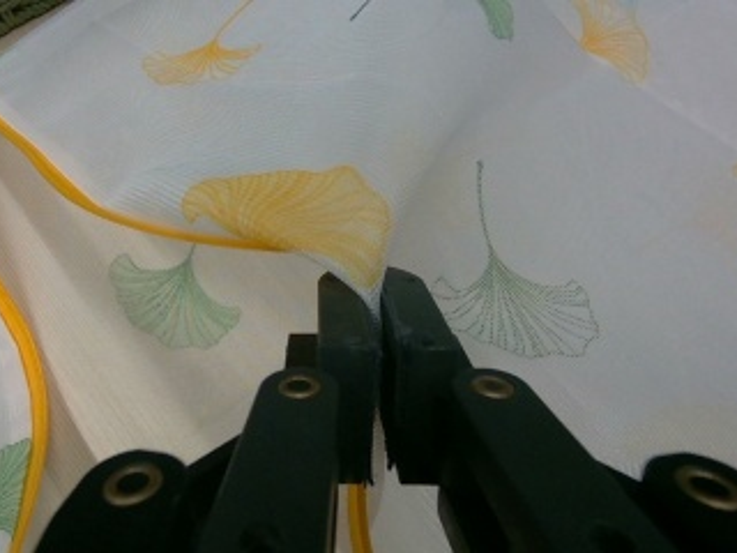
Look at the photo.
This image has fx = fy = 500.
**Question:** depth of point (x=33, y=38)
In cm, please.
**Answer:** About 20.6 cm from the camera.

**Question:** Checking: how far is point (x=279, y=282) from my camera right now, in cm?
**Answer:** Estimated at 19.0 cm.

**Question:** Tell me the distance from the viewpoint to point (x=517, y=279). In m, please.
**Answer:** It's 0.203 m away.

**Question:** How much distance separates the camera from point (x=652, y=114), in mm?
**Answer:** 241 mm or so.

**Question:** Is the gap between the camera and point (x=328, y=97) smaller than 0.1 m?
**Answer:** No.

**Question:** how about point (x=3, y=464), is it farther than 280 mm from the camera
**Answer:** No.

